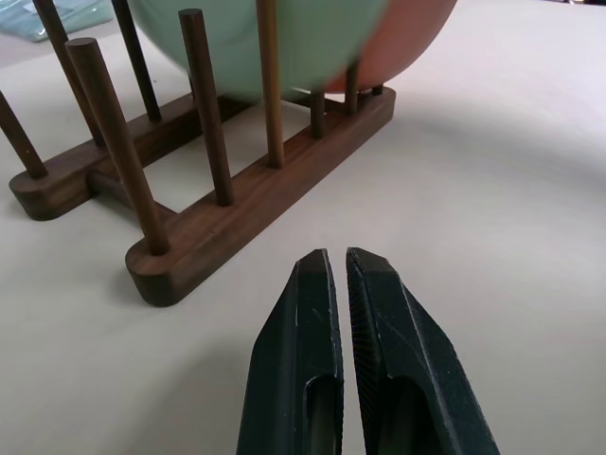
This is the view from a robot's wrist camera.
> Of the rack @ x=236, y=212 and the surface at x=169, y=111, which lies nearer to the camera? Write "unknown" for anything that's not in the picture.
rack @ x=236, y=212
